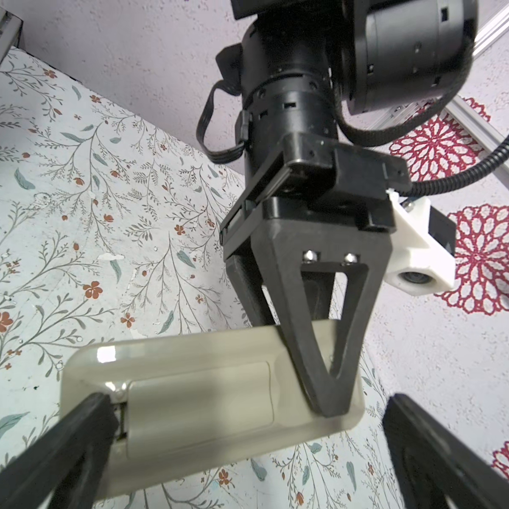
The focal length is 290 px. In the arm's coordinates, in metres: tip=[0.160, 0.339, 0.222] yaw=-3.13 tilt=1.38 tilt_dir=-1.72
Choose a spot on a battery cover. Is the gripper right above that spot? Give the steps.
Battery cover: pixel (198, 403)
Where the gripper would land: (207, 431)
Gap right in the image ≈ -0.006 m
Gap up in the image ≈ 0.007 m
Image right, in the arm's axes = (cos(yaw), sin(yaw)) = (cos(-3.13), sin(-3.13)) = (-1.000, -0.012)
Image up, in the arm's axes = (-sin(yaw), cos(yaw)) = (0.012, -1.000)
Move = gap right · image right + gap up · image up = -0.006 · (-1.000, -0.012) + 0.007 · (0.012, -1.000) = (0.006, -0.007) m
Goal = tip + move = (0.160, 0.339) + (0.006, -0.007) = (0.166, 0.332) m
Distance to move = √(0.006² + (-0.007)²) = 0.009 m
Lined up (within 0.02 m)? 0.009 < 0.02, so yes
